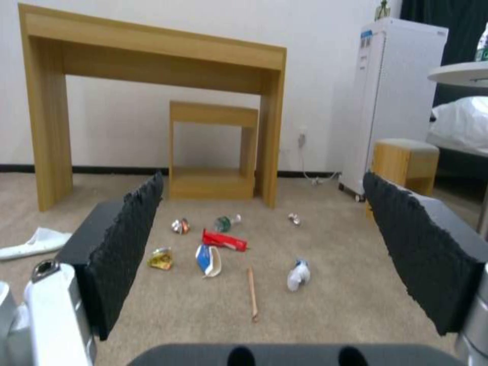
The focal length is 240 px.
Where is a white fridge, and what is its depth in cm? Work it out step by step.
Location: (391, 96)
Edge pixels: (353, 101), (428, 116)
Apparent size = sqrt((428 - 353)**2 + (116 - 101)**2) = 76 px
Physical size ~ 55.7 cm
Depth = focal length * physical size / apparent size = 240 * 55.7 / 76 = 175.9 cm
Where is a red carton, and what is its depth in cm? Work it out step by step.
Location: (224, 240)
Edge pixels: (201, 235), (247, 246)
Apparent size = sqrt((247 - 201)**2 + (246 - 235)**2) = 47 px
Physical size ~ 22.1 cm
Depth = focal length * physical size / apparent size = 240 * 22.1 / 47 = 112.9 cm
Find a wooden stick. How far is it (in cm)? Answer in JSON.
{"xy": [251, 292], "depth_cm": 88.1}
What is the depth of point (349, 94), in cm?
229.3
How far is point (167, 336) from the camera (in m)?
0.709
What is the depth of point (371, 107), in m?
1.748
